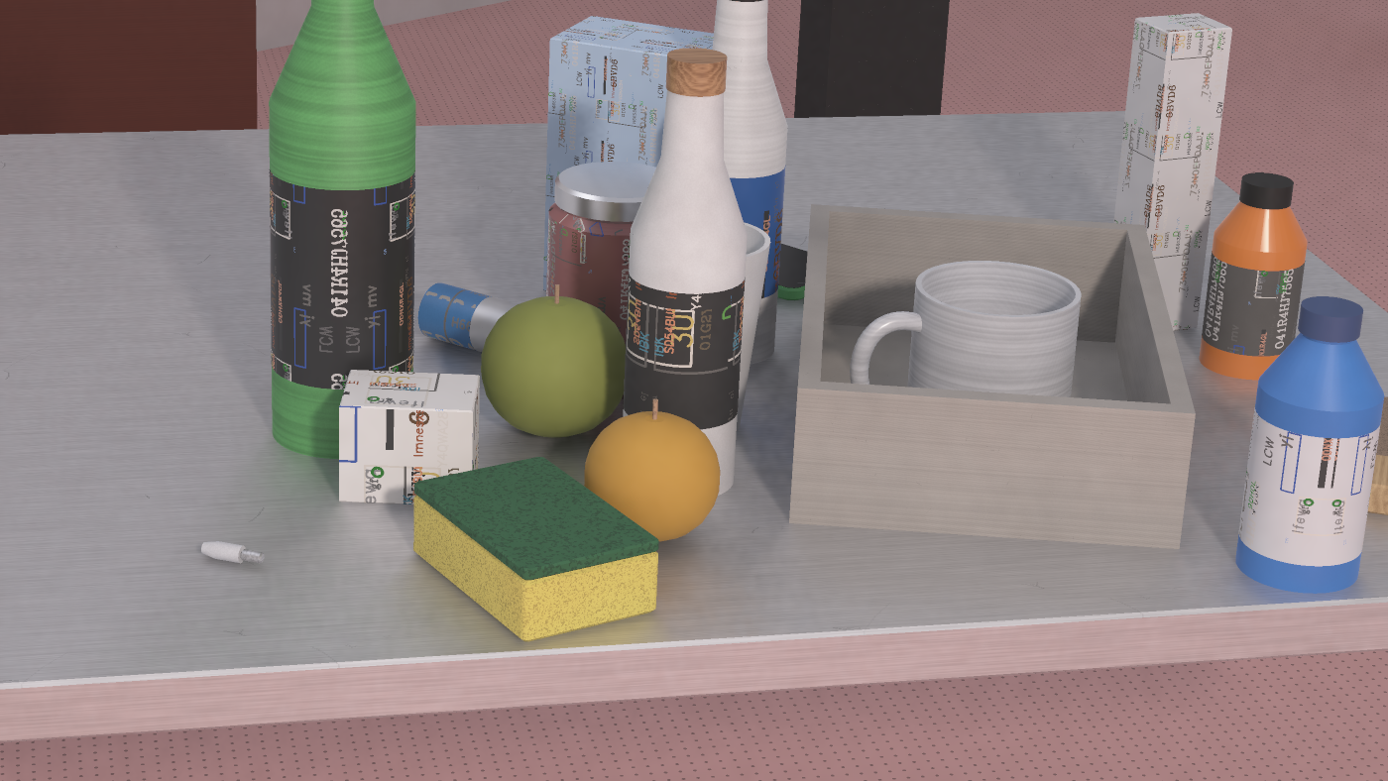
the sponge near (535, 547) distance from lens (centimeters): 135
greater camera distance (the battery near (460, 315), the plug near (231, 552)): battery
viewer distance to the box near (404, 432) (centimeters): 146
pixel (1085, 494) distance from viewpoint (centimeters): 146
